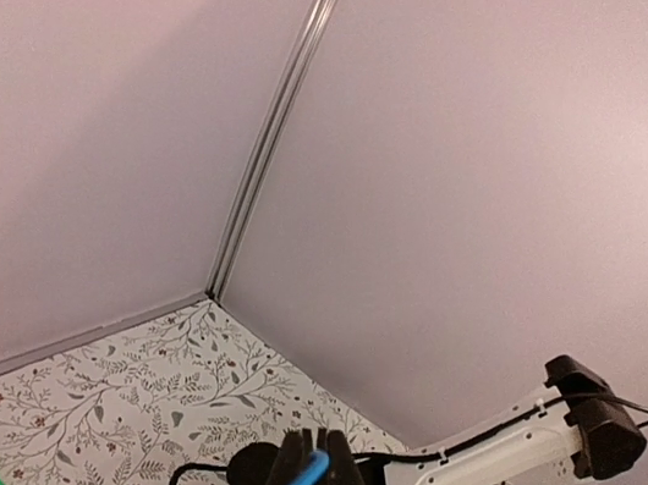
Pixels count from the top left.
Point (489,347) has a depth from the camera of 26 inches.
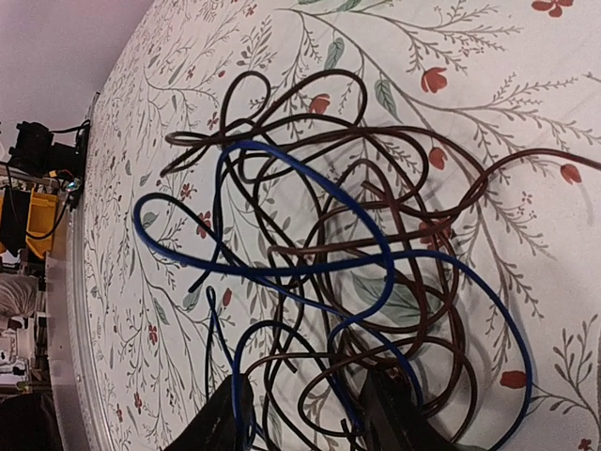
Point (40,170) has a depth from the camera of 17 inches.
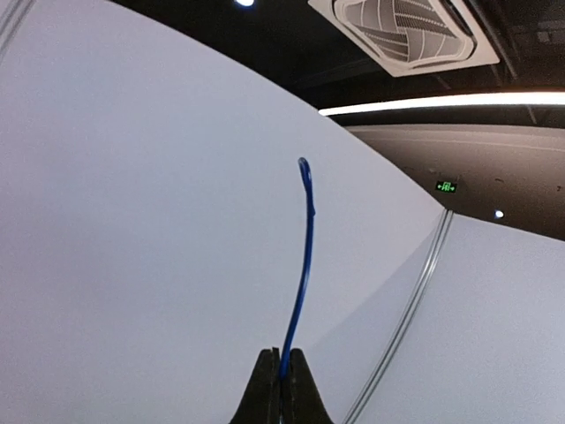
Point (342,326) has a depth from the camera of 30 inches.
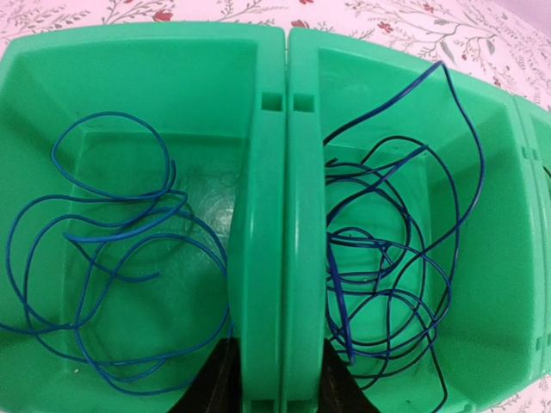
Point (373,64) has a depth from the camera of 4 inches.
